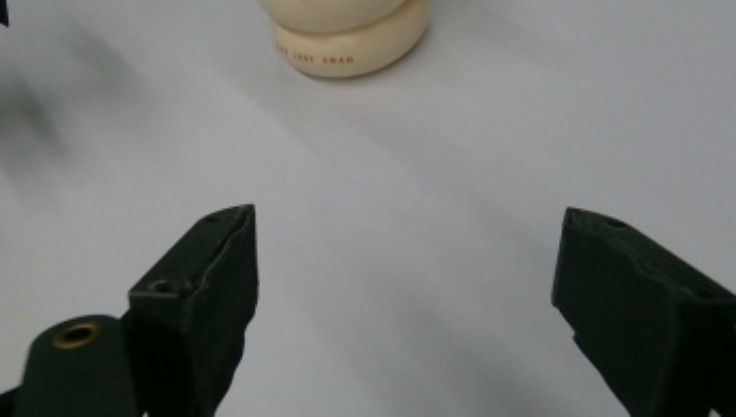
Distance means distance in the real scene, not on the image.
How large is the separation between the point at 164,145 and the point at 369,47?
138 millimetres

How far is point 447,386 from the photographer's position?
0.177m

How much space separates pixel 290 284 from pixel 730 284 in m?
0.179

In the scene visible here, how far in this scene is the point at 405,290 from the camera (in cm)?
20.2

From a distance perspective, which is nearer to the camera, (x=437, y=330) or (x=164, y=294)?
(x=164, y=294)

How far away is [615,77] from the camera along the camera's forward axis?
24.9cm

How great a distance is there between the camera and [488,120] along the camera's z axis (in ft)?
0.814

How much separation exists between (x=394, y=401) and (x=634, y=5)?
0.890 ft

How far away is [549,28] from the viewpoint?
11.07 inches

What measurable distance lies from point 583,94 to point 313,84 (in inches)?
6.17

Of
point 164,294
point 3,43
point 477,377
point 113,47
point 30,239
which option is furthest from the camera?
point 3,43

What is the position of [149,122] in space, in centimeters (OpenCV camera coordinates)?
(-14.3, -5.7, 29.9)

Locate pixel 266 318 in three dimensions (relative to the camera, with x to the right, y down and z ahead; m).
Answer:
(-0.045, 0.049, 0.206)

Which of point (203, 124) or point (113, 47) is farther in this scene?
point (113, 47)

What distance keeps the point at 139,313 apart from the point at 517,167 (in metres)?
0.196

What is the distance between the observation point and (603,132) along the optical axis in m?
0.230

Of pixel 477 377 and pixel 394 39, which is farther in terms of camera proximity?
pixel 394 39

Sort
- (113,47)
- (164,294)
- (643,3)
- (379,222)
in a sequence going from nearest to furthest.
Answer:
1. (164,294)
2. (379,222)
3. (643,3)
4. (113,47)

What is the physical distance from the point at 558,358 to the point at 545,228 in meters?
0.057

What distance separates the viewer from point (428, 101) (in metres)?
0.263

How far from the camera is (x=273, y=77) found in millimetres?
301

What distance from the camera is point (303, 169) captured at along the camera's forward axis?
0.824 ft

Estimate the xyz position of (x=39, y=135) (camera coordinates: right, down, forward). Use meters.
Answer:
(-0.227, -0.051, 0.313)
